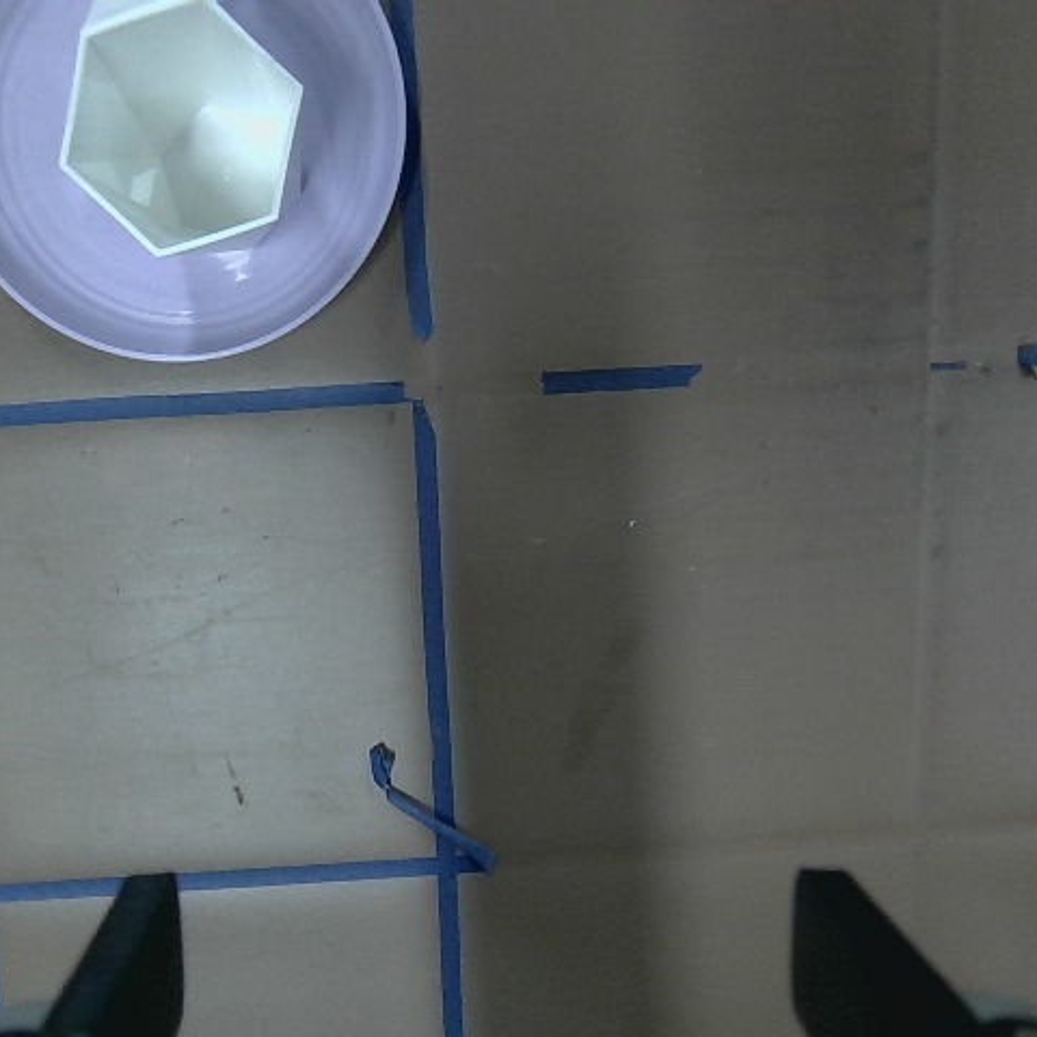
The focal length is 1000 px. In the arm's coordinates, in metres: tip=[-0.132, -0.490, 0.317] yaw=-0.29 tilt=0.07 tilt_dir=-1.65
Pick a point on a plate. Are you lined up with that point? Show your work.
Plate: pixel (310, 281)
Where the gripper would land: (430, 525)
Error right in the image ≈ -0.052 m
Error up in the image ≈ 0.113 m
Image right, in the arm's axes = (cos(yaw), sin(yaw)) = (cos(-0.29), sin(-0.29)) = (0.958, -0.286)
Image up, in the arm's axes = (-sin(yaw), cos(yaw)) = (0.286, 0.958)
Move = error right × image right + error up × image up = -0.052 × (0.958, -0.286) + 0.113 × (0.286, 0.958) = (-0.017, 0.123) m
New position = tip + move = (-0.132, -0.490) + (-0.017, 0.123) = (-0.149, -0.367) m
Length of the move = √((-0.017)² + 0.123²) = 0.124 m
Lined up (within 0.02 m)? 0.124 ≥ 0.02, so no
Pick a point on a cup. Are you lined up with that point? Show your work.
Cup: pixel (182, 143)
Where the gripper would land: (430, 525)
Error right in the image ≈ -0.107 m
Error up in the image ≈ 0.174 m
Image right, in the arm's axes = (cos(yaw), sin(yaw)) = (cos(-0.29), sin(-0.29)) = (0.958, -0.286)
Image up, in the arm's axes = (-sin(yaw), cos(yaw)) = (0.286, 0.958)
Move = error right × image right + error up × image up = -0.107 × (0.958, -0.286) + 0.174 × (0.286, 0.958) = (-0.053, 0.197) m
New position = tip + move = (-0.132, -0.490) + (-0.053, 0.197) = (-0.185, -0.293) m
Length of the move = √((-0.053)² + 0.197²) = 0.204 m
Lined up (within 0.02 m)? 0.204 ≥ 0.02, so no
